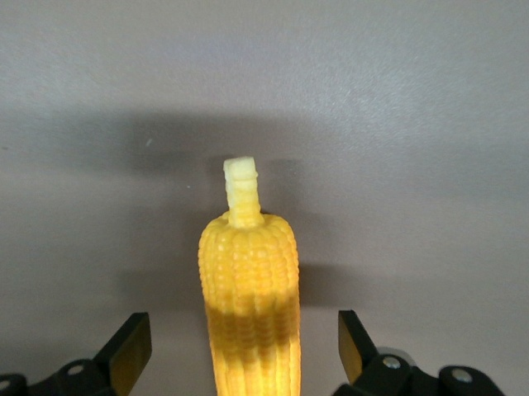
<question>move needed by the fingertips to reach the corn, gripper frame
Roughly is fine. Write numbers in words.</question>
<answer>zero centimetres to the right, three centimetres up, two centimetres back</answer>
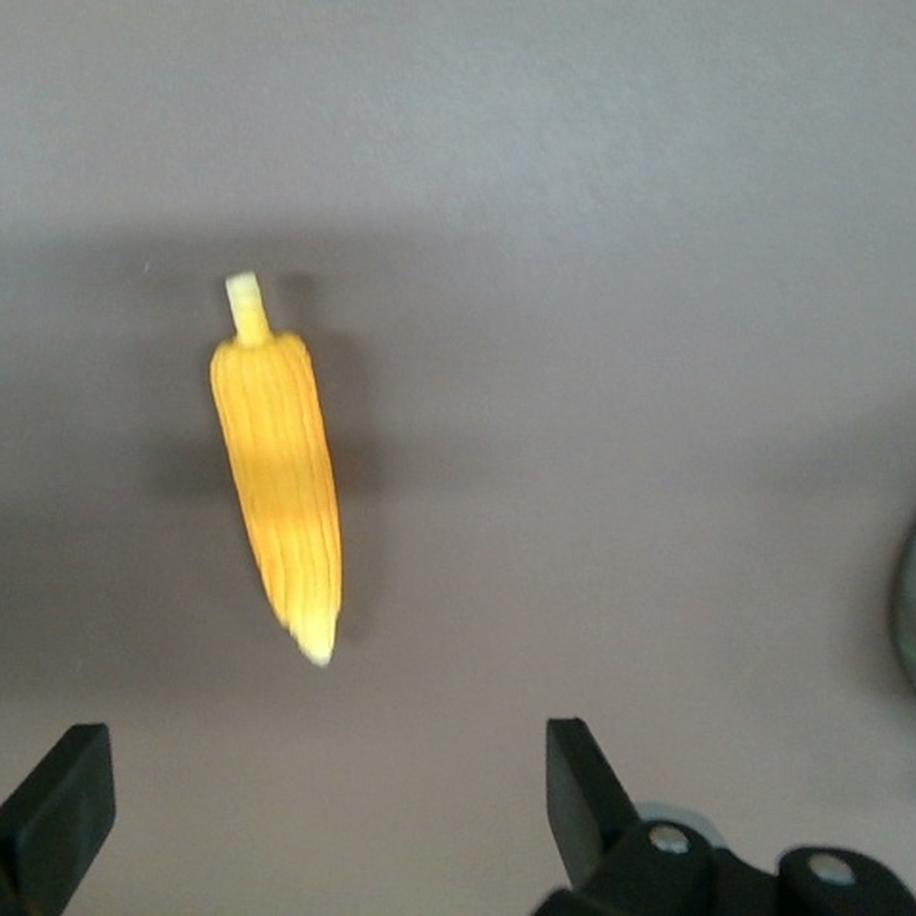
<question>move needed by the fingertips to reach the corn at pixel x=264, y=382, gripper frame
Roughly is fine. Write numbers in words.</question>
<answer>four centimetres to the left, seven centimetres up, eighteen centimetres forward</answer>
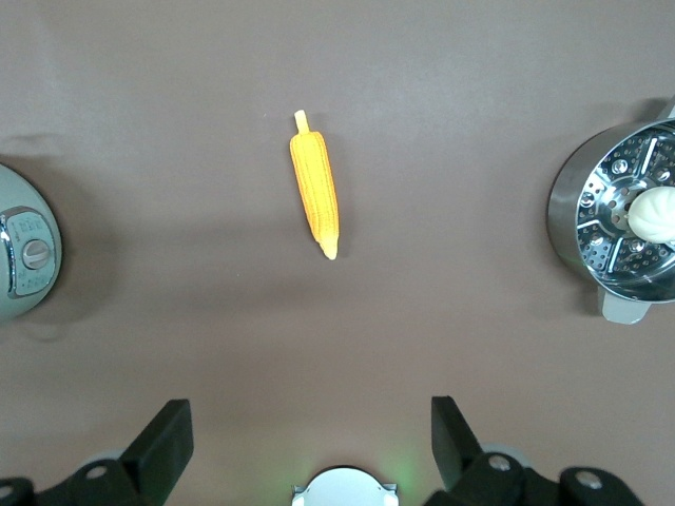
<question>move needed by the fingertips to reach the corn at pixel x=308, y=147, gripper frame
Roughly is fine. Write numbers in words.</question>
<answer>three centimetres to the left, sixteen centimetres up, forty centimetres forward</answer>
